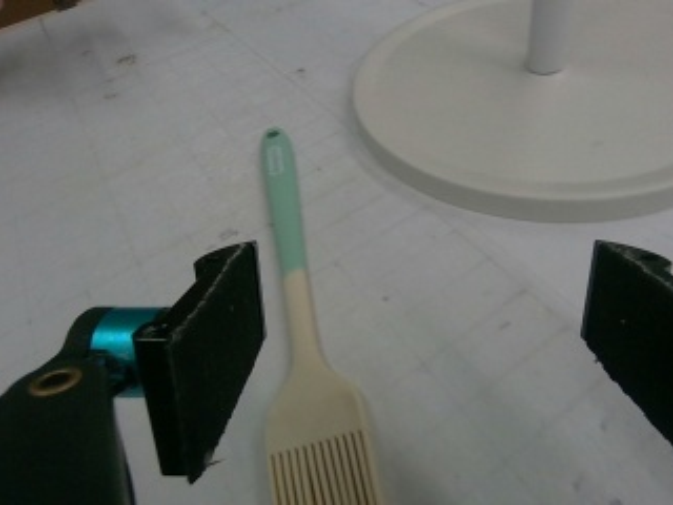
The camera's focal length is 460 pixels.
From the viewpoint, point (70, 38) is farther than point (9, 308) by approximately 21.2cm.
From the viewpoint, point (205, 217) is farther than point (308, 409) by approximately 7.9cm.
From the viewpoint, point (312, 64) is farther than point (83, 251) by approximately 7.7cm.
